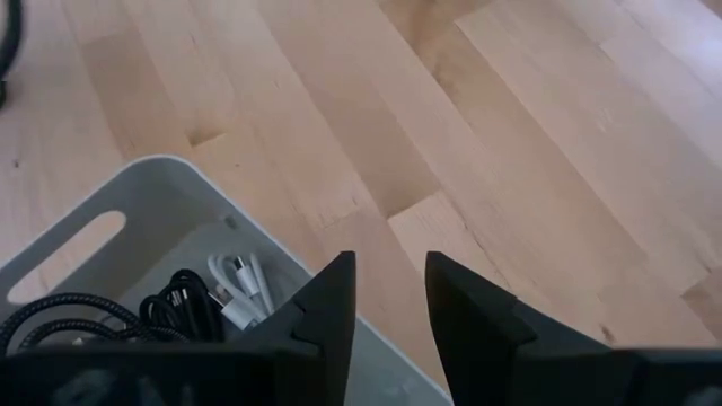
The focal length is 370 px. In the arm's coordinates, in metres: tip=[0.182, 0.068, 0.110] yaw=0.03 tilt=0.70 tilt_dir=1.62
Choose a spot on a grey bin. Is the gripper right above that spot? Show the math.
Grey bin: at (137, 214)
Where the gripper would land: (380, 300)
Offset right in the picture ≈ -0.130 m
Offset up in the picture ≈ 0.039 m
Picture right, in the arm's axes = (cos(yaw), sin(yaw)) = (cos(0.03), sin(0.03)) = (1.000, 0.030)
Picture up, in the arm's axes = (-sin(yaw), cos(yaw)) = (-0.030, 1.000)
Move = offset right × picture right + offset up × picture up = -0.130 × (1.000, 0.030) + 0.039 × (-0.030, 1.000) = (-0.131, 0.035) m
New position = tip + move = (0.182, 0.068) + (-0.131, 0.035) = (0.051, 0.103) m
Length of the move = √((-0.131)² + 0.035²) = 0.136 m
Lined up (within 0.02 m)? 0.136 ≥ 0.02, so no
